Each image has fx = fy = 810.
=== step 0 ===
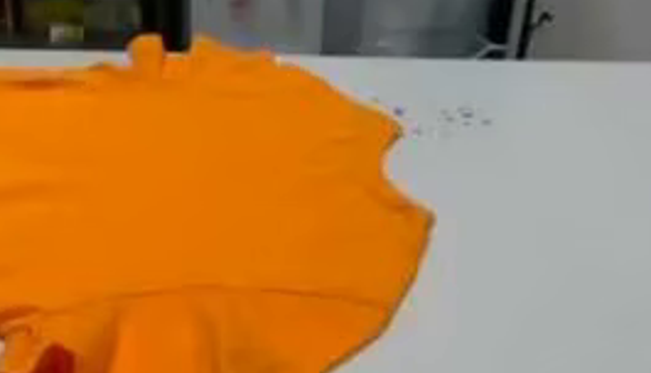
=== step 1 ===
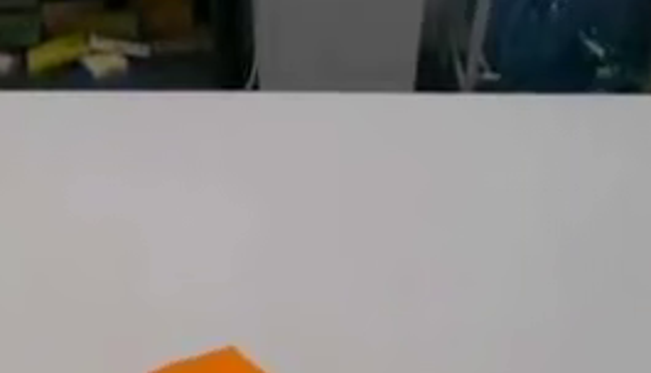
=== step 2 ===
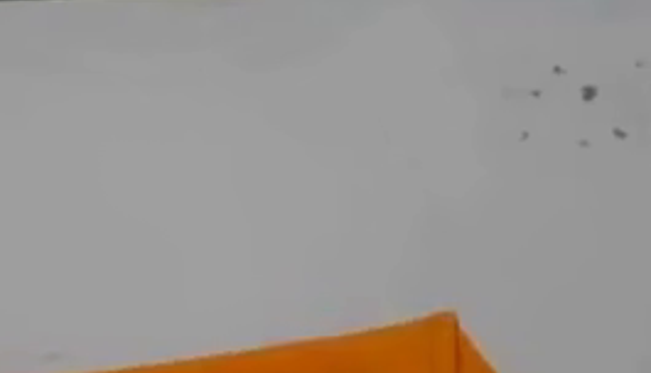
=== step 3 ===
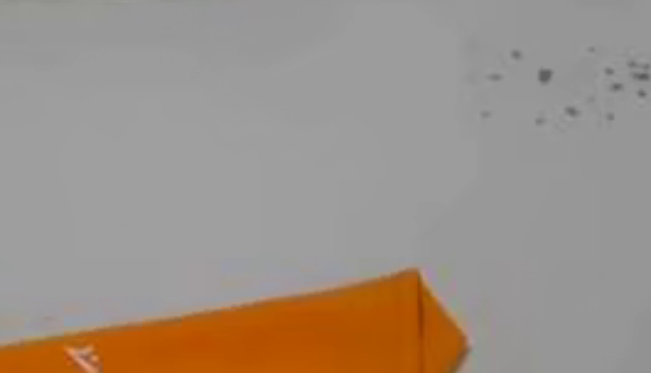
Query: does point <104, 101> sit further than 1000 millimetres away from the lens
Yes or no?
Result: No
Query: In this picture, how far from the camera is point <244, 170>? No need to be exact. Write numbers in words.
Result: Four hundred seventy-one millimetres
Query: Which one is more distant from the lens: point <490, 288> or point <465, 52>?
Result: Point <465, 52>
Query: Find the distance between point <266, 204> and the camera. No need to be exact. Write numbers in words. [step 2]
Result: Four hundred thirty-five millimetres
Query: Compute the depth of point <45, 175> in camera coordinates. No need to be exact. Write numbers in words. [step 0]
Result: Five hundred thirty-five millimetres
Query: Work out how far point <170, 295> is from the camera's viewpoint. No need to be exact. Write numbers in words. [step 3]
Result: Three hundred ninety-one millimetres
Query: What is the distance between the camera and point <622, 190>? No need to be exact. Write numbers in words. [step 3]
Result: Four hundred forty-eight millimetres
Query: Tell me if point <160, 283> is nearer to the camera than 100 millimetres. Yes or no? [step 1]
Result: No
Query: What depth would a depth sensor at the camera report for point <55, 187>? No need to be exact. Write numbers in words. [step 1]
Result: Three hundred twenty-nine millimetres
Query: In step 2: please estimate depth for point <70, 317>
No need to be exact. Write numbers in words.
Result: Three hundred seventy-three millimetres
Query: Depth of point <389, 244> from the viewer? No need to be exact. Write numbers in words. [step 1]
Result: Three hundred ten millimetres
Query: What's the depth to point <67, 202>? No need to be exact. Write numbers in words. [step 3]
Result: Four hundred fifty-two millimetres
